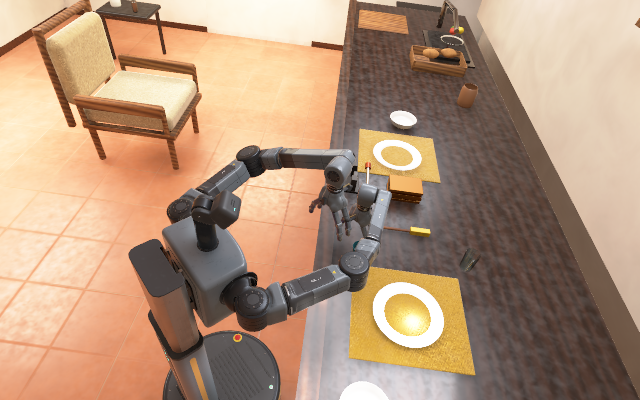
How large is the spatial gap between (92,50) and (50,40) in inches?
15.32

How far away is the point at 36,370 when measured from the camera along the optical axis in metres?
2.204

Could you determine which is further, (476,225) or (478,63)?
(478,63)

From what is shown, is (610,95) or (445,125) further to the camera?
(445,125)

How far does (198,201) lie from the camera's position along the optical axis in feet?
3.613

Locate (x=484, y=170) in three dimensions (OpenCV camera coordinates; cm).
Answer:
(101.7, -18.2, 239.9)

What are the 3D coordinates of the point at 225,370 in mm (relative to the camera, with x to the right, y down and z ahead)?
(-500, 901, 2051)

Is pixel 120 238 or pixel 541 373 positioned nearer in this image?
pixel 541 373

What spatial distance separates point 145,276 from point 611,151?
2.208 meters

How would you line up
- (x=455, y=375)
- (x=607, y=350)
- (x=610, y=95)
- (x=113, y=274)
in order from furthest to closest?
(x=113, y=274) > (x=610, y=95) > (x=607, y=350) > (x=455, y=375)

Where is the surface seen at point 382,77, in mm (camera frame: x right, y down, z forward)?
(505, -989, 3133)

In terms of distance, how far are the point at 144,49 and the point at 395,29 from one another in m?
3.247

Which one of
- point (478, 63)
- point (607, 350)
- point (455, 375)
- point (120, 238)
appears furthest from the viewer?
point (478, 63)

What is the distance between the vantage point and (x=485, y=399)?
4.693ft

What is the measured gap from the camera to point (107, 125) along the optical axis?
10.319ft

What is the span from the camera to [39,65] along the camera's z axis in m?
4.501

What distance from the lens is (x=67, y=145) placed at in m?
3.572

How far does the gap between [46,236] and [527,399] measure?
3.151 metres

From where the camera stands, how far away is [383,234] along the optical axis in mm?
1951

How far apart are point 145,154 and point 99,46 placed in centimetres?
95.1

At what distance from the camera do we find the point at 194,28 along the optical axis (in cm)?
553.0

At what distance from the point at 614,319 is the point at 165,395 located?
2.566 m

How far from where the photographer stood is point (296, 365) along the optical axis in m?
2.362
